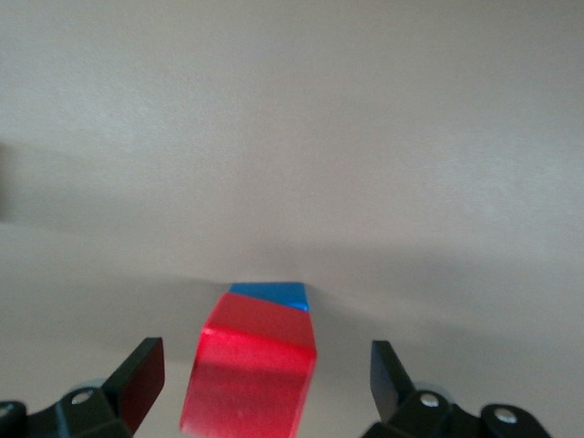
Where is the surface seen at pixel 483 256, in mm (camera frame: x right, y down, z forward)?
(130, 25, 242)

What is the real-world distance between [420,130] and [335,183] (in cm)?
6.7

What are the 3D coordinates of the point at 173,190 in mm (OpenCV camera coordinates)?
(-79, -20, 232)

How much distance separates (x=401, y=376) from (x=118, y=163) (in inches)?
8.19

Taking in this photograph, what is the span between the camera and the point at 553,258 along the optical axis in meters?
0.244

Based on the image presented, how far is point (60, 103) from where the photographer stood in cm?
22.6

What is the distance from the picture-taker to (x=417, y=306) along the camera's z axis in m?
0.244

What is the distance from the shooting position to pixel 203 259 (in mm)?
237

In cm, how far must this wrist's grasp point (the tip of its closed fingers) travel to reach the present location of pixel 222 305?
3.3

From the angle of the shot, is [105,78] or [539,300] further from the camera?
[539,300]

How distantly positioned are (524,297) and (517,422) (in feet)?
0.602

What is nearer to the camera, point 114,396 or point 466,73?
point 114,396

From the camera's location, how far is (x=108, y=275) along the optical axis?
236 mm

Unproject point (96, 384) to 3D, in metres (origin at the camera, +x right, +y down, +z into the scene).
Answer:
(-0.064, 0.053, 0.114)

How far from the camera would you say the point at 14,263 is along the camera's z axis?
23.3 centimetres

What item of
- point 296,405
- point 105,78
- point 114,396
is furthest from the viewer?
point 105,78

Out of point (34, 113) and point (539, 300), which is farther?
point (539, 300)

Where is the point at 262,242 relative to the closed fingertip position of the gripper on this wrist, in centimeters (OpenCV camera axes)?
(-1.1, -4.5, 7.3)

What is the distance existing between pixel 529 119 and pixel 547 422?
0.709 ft

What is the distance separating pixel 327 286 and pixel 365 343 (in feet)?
0.162

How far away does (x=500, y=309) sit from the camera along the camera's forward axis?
0.807 ft

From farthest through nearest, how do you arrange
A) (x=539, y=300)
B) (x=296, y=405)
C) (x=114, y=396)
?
(x=539, y=300) > (x=296, y=405) > (x=114, y=396)

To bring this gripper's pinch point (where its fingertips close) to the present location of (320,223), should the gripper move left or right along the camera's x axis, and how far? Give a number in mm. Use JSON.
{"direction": "right", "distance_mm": 28}

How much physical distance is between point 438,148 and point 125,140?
206mm

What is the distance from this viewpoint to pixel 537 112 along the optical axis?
9.26 inches

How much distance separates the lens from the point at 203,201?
23.3cm

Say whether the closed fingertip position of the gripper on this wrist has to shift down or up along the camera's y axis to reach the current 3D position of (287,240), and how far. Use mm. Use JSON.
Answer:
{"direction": "up", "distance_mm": 46}
